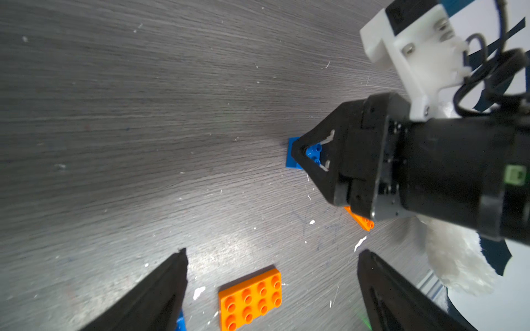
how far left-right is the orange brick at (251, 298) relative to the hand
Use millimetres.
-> Left by 16 millimetres
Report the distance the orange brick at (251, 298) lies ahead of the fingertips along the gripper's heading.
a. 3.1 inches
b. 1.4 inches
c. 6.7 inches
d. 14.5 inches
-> b
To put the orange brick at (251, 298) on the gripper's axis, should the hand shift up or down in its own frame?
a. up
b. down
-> b
